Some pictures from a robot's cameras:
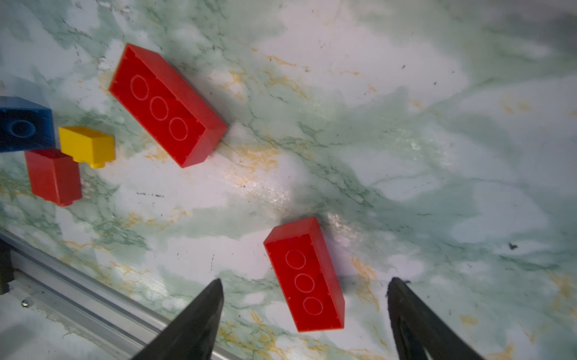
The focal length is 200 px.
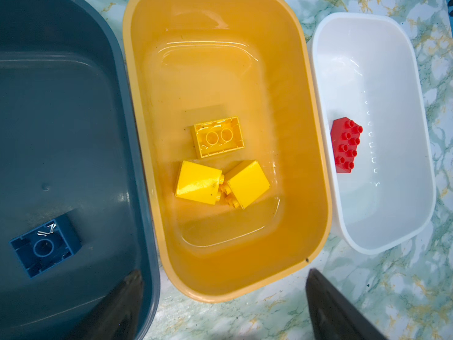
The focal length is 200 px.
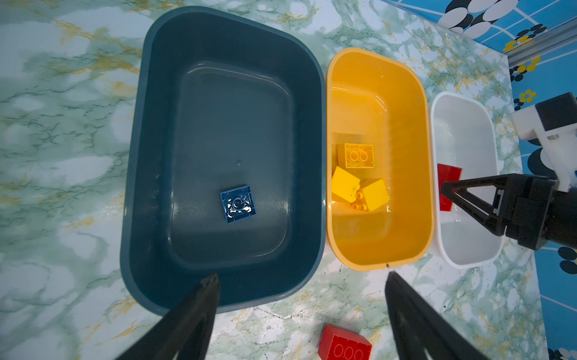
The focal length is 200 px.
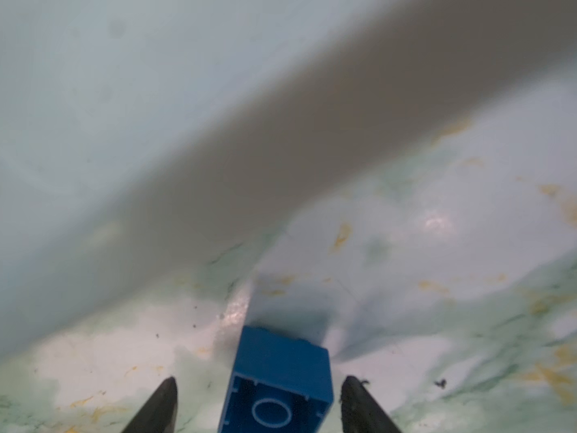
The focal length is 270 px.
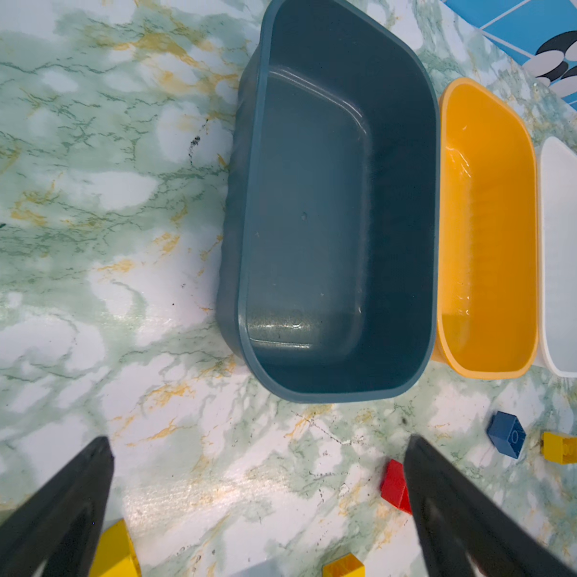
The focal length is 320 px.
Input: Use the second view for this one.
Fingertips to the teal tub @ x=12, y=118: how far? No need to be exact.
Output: 21 cm
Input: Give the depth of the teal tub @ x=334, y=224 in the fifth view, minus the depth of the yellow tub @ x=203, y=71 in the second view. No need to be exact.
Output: 5 cm
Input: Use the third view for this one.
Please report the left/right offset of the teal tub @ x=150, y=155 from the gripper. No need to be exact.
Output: left 13 cm
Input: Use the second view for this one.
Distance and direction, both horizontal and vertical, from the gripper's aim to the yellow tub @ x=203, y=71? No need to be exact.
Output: left 2 cm, up 7 cm
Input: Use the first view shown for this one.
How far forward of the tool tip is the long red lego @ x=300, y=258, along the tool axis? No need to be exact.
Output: 3 cm
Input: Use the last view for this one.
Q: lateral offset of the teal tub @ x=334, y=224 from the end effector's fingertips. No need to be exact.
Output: right 7 cm
